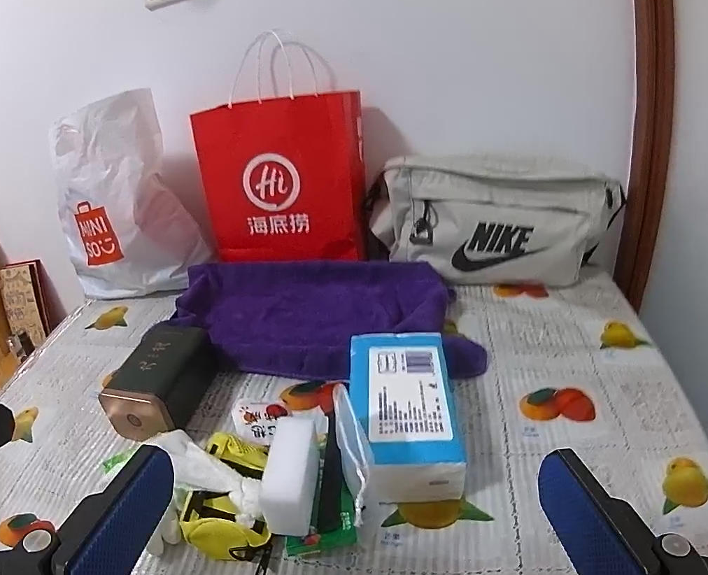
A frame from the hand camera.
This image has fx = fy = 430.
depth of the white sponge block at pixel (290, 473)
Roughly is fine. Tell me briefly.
The white sponge block at pixel (290, 473) is at a depth of 0.27 meters.
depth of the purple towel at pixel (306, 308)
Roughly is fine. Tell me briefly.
The purple towel at pixel (306, 308) is at a depth of 0.58 meters.
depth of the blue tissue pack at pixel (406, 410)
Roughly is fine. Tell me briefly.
The blue tissue pack at pixel (406, 410) is at a depth of 0.33 meters.
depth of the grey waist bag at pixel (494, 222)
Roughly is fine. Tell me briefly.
The grey waist bag at pixel (494, 222) is at a depth of 0.57 meters.
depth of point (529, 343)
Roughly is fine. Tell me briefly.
Point (529, 343) is at a depth of 0.49 meters.
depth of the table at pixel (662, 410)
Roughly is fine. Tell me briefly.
The table at pixel (662, 410) is at a depth of 0.36 meters.
